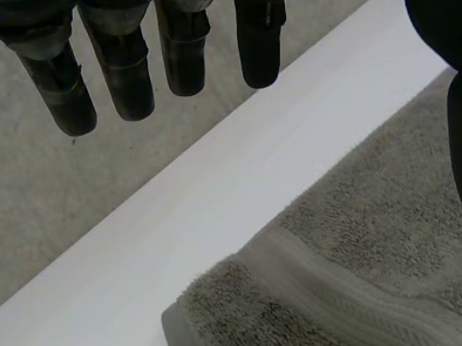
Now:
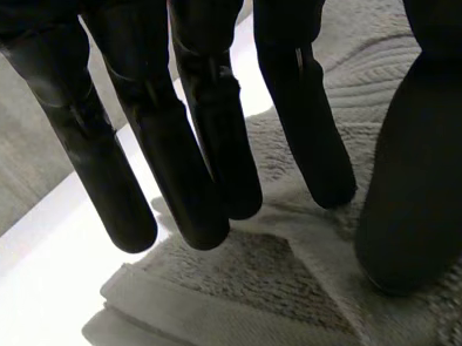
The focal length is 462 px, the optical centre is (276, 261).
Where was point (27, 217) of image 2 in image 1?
[228, 120]
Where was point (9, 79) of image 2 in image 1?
[229, 0]
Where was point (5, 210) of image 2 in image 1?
[210, 113]
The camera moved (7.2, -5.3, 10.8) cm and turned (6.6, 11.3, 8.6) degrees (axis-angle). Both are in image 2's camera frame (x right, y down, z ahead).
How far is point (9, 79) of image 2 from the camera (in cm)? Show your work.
Match in image 1: (229, 0)
Lens distortion: small
With the camera's turn undone = (229, 0) rotated by (-6.6, -11.3, -8.6) degrees = (104, 72)
Shift in x = 104 - 9 = 95 px
Pixels from centre = 104 - 276 = -172 px
Depth = (focal length × move right - pixels from centre × move ahead) / shift = (462 × 7.2 - (-172) × 10.8) / 95 = (3326.4 - (-1857.6)) / 95 = 5184 / 95 = 54.6 cm
